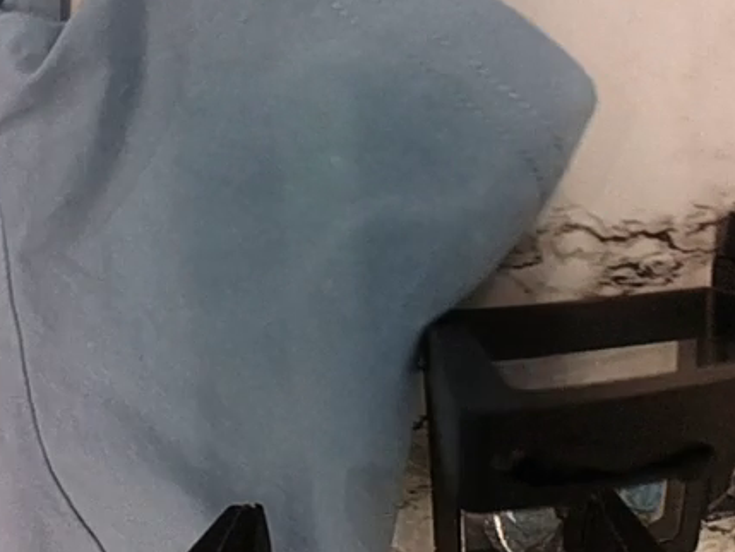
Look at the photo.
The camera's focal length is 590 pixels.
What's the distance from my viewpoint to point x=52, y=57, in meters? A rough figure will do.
0.10 meters
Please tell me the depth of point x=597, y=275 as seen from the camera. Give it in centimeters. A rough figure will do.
13 centimeters
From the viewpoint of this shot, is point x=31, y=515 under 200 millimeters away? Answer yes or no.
Yes
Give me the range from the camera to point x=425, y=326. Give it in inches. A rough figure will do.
4 inches
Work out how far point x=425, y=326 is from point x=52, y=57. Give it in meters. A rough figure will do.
0.09 meters
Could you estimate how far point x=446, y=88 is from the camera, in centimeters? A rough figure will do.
11 centimeters
